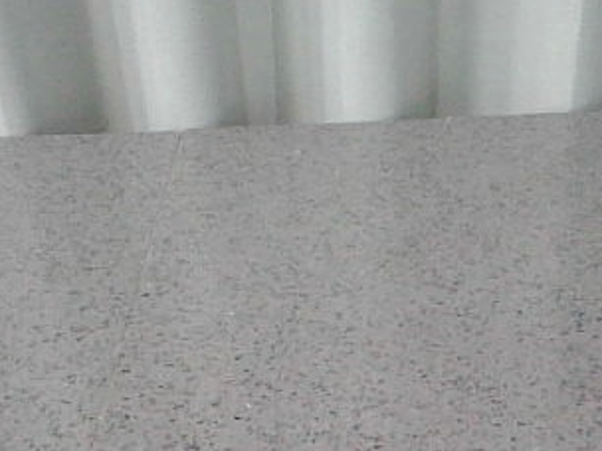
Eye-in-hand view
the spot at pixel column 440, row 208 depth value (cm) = 57.4
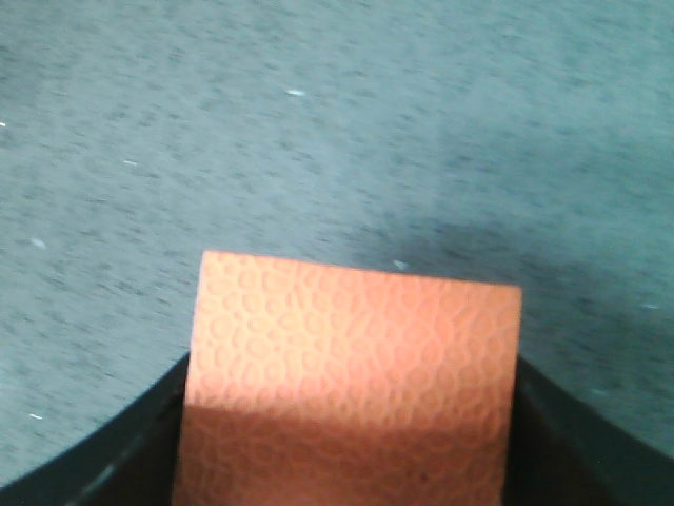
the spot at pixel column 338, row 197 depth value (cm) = 23.8
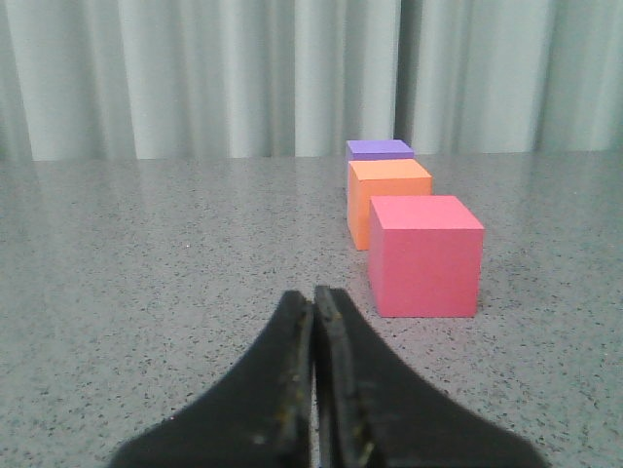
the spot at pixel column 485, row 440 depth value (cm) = 6.0
